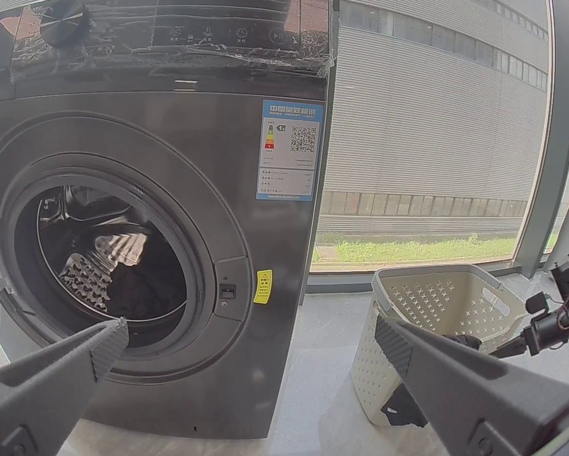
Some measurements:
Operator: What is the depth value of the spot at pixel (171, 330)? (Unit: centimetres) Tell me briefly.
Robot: It's about 38.4 centimeters away.
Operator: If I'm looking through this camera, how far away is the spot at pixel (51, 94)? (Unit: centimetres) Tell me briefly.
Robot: The depth is 20.3 centimeters.
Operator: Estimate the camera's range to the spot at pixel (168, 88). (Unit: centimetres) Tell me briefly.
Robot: Approximately 22.9 centimeters.
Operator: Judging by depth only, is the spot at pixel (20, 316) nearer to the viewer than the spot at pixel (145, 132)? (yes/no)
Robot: No.
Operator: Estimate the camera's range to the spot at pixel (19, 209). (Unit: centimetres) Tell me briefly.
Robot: About 25.5 centimeters.
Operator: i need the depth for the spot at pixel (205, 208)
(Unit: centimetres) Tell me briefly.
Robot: Roughly 29.9 centimeters from the viewpoint.
